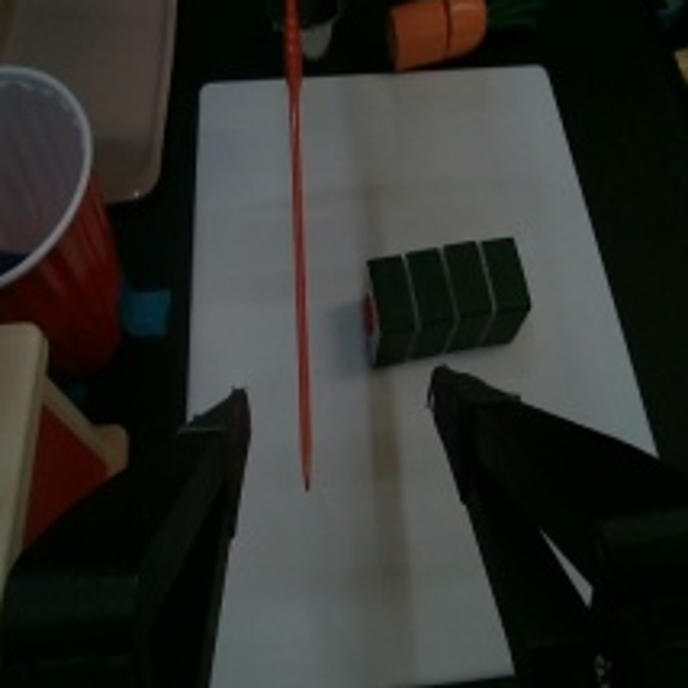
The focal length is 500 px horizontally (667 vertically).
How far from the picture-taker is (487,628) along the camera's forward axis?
0.279 m

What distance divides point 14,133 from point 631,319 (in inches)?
15.65

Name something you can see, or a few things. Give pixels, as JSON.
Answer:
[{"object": "thin red blade", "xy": [297, 233]}, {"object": "board", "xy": [307, 133]}]

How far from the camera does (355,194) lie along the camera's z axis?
0.371m

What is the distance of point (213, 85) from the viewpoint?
403 mm

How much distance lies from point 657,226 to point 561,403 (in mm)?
144

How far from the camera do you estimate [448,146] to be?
389 millimetres

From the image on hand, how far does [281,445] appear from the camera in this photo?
1.009ft

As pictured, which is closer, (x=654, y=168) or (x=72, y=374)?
(x=72, y=374)

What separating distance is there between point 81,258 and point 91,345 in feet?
0.197

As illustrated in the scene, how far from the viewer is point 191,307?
1.103ft

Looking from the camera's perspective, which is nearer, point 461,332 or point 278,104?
point 461,332

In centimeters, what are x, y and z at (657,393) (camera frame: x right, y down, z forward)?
(20.5, 2.4, 32.7)

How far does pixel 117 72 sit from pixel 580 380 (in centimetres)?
40.2

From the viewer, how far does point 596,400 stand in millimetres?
322

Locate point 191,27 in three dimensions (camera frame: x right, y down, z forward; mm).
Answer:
(-135, -210, 427)

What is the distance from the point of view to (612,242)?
36.6 centimetres
